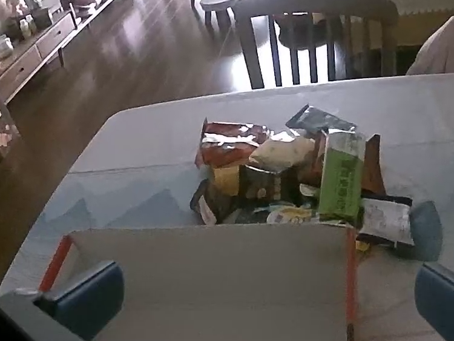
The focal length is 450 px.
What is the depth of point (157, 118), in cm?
75.7
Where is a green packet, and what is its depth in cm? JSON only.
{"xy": [345, 185], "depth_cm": 49.8}
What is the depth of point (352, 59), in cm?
222.2
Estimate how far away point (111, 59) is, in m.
3.025
